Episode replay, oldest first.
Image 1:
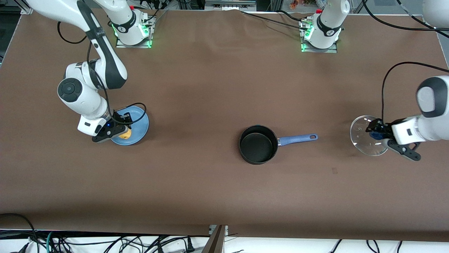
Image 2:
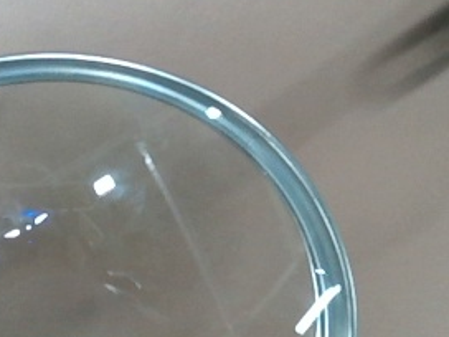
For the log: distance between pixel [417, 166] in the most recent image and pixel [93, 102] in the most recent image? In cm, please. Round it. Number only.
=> 19
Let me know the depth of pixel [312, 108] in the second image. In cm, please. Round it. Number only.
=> 35
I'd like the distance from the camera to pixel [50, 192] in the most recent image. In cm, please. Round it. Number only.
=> 27
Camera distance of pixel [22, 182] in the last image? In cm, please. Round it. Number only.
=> 27
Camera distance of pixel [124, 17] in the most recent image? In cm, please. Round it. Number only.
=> 30
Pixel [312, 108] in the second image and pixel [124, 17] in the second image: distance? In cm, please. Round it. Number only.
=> 11
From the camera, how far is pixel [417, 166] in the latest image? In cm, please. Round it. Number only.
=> 38
